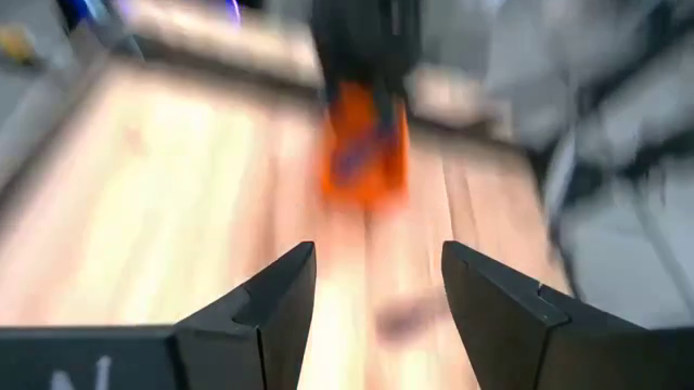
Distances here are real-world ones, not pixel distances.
direct distance point (378, 281)–point (325, 229): 9.8 cm
deeper of point (205, 280) and point (378, 281): point (378, 281)
point (175, 206) depth estimate: 42.2 cm
point (296, 360) range from camera: 8.3 cm
sensor-to-point (561, 174) distance: 60.5 cm
